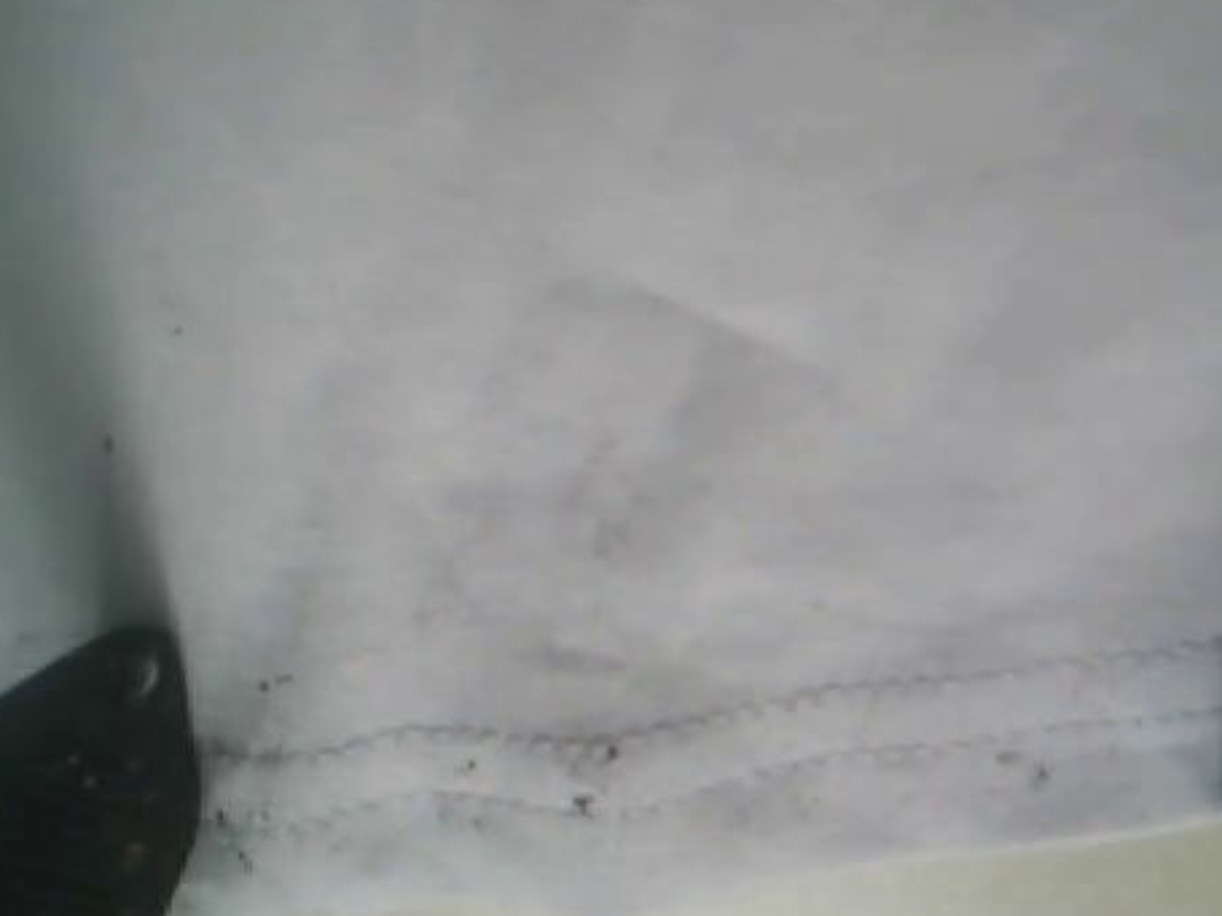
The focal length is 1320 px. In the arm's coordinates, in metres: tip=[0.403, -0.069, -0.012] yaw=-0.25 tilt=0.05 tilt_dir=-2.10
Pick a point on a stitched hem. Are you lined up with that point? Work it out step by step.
Stitched hem: at (713, 764)
Going straight down, the gripper lands at: (724, 727)
Gap right in the picture: about -0.001 m
Gap up in the picture: about -0.004 m
Picture right, in the arm's axes = (cos(yaw), sin(yaw)) = (cos(-0.25), sin(-0.25)) = (0.969, -0.247)
Picture up, in the arm's axes = (-sin(yaw), cos(yaw)) = (0.247, 0.969)
Move = gap right * picture right + gap up * picture up = -0.001 * (0.969, -0.247) + (-0.004) * (0.247, 0.969) = (-0.002, -0.004) m
Target = tip + move = (0.403, -0.069) + (-0.002, -0.004) = (0.401, -0.073) m
Distance to move = sqrt((-0.002)^2 + (-0.004)^2) = 0.004 m
Lined up (within 0.02 m)? 0.004 < 0.02, so yes
